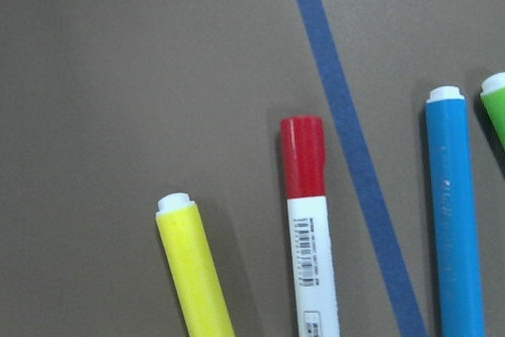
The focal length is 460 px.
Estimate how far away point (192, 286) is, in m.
0.17
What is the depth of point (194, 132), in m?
0.19
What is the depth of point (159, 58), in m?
0.20
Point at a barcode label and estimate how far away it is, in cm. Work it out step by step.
Pixel: (302, 227)
Edges: (302, 219), (308, 286)
Size in the image = √((308 - 302)² + (286 - 219)²) = 67 px
True size ≈ 2.4 cm
Depth = focal length · true size / size in the image = 460 · 2.4 / 67 = 16.5 cm
